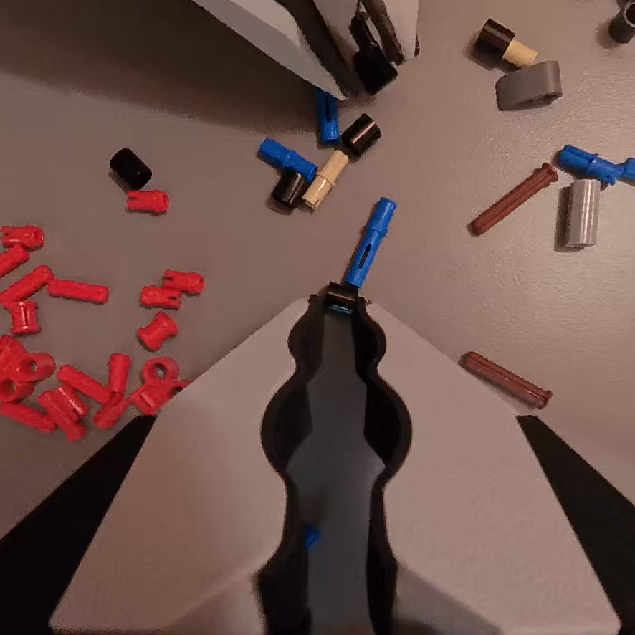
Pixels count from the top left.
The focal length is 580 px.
The estimated depth of the small black bush at pixel x=338, y=299 from the camera is 0.149 m.
The estimated depth of the surface at x=339, y=470 from the camera is 0.155 m.
The estimated depth of the blue pin at pixel x=368, y=242 from the camera is 0.151 m.
The estimated depth of the surface at x=104, y=301 from the camera is 0.159 m.
The estimated depth of the surface at x=583, y=45 from the camera is 0.154 m.
The estimated depth of the surface at x=500, y=454 from the camera is 0.084 m.
